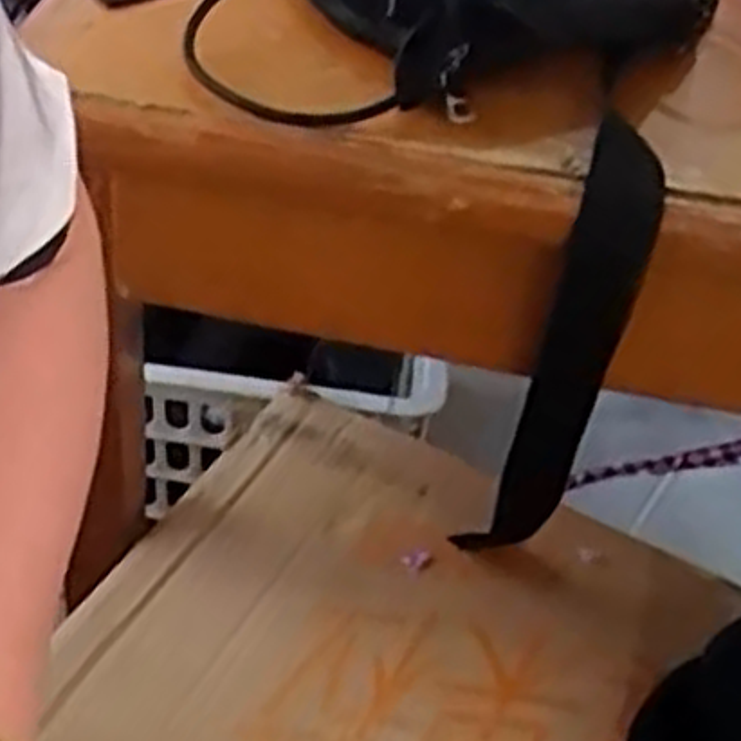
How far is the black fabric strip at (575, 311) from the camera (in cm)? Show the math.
Edges: (645, 139), (494, 549)
Physical size: about 20.2 cm
Apparent size = sqrt((645 - 494)^2 + (549 - 139)^2) = 437 px
Focal length: about 1250 px
Distance from the camera = focal length * physical size / apparent size = 1250 * 20.2 / 437 = 57.8 cm
